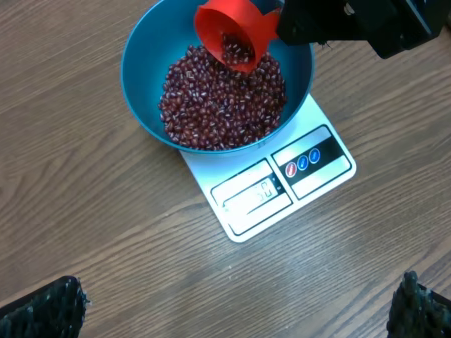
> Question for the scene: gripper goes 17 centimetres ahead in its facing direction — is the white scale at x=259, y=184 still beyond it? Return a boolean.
True
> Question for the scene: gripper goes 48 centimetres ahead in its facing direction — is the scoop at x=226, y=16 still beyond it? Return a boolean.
False
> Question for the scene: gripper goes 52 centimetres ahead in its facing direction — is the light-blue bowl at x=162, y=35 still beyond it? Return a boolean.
False
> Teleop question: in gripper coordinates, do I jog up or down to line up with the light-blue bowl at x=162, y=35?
up
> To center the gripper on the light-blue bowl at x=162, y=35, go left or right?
left
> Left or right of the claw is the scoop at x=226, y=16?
left
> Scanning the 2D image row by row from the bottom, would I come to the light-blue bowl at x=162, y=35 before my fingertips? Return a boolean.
False
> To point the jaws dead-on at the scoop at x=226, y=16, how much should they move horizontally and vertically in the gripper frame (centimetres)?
left by 1.2 / up by 7.7
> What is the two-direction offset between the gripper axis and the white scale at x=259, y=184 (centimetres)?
right by 1.8 / down by 7.8
